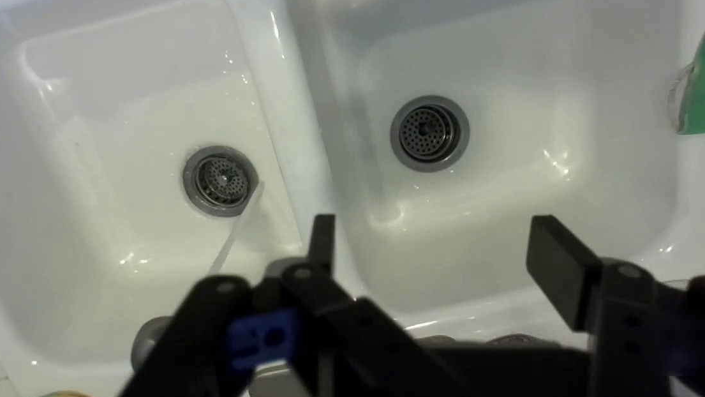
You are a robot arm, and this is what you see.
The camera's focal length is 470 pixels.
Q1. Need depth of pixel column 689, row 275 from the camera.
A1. 52.6 cm.

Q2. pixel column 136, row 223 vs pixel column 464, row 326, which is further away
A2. Pixel column 136, row 223.

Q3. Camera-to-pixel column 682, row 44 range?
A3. 44.3 cm.

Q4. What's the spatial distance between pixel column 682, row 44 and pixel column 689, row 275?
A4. 25.4 cm.

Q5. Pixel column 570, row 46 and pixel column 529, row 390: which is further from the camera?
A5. Pixel column 570, row 46.

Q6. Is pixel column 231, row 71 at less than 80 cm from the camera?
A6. Yes.

